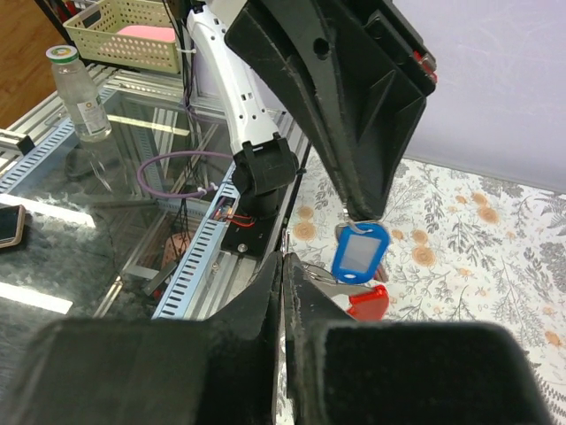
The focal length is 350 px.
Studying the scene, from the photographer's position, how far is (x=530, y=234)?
2.046 ft

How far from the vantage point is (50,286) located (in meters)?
0.49

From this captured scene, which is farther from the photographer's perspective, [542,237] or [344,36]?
[542,237]

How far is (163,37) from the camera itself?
2.752 ft

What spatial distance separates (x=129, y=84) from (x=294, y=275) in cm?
87.7

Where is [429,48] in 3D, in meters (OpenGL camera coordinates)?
(0.262, 0.307, -0.627)

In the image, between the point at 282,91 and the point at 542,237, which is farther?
the point at 542,237

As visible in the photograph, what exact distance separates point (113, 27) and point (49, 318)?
0.85 meters

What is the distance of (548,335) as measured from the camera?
1.644 ft

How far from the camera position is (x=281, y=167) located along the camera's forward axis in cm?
49.3

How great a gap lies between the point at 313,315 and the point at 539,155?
0.85m

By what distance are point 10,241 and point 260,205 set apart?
379mm

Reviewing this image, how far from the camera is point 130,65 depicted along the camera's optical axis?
0.87 metres

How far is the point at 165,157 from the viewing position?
2.222ft

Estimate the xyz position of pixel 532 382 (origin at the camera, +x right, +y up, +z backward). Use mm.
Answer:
(22, -15, -31)

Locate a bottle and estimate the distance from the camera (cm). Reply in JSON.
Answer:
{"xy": [78, 88], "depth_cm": 59.9}

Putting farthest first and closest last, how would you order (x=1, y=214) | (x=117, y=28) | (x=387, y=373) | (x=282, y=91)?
1. (x=117, y=28)
2. (x=1, y=214)
3. (x=282, y=91)
4. (x=387, y=373)

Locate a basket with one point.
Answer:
[133, 30]

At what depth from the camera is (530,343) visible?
19.32 inches
